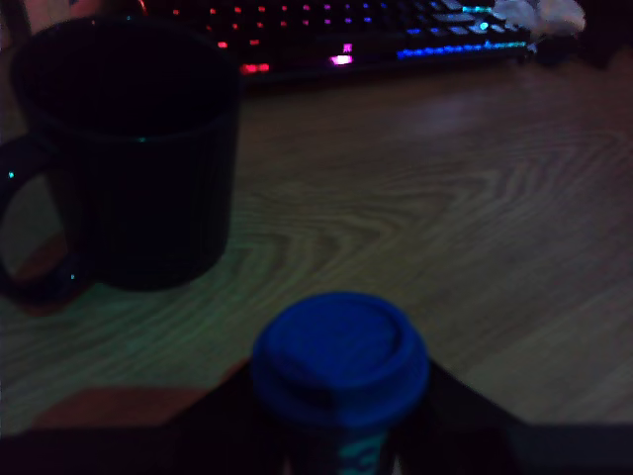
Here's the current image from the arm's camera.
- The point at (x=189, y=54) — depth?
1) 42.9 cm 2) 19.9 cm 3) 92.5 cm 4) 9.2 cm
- 2
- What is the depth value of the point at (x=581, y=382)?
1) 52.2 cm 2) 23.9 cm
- 2
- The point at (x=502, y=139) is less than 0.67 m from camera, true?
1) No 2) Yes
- 2
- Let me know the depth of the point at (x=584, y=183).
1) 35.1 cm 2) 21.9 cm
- 1
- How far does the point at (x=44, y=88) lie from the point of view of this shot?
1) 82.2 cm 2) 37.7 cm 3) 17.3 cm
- 3
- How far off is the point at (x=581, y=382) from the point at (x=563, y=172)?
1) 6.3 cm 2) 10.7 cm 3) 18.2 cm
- 3
